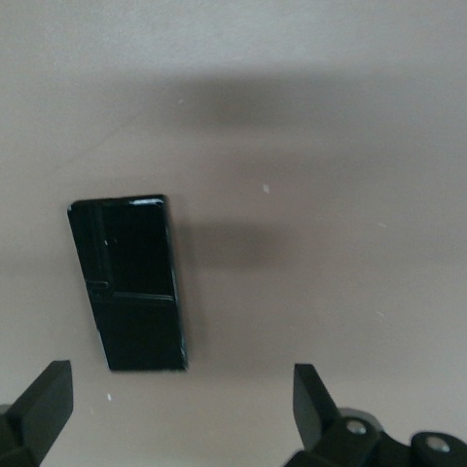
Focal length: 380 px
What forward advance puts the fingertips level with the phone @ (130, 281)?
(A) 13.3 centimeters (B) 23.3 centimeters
A
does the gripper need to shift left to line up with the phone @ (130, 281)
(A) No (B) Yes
B
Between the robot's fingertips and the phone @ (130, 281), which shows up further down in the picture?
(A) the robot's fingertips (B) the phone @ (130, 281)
A
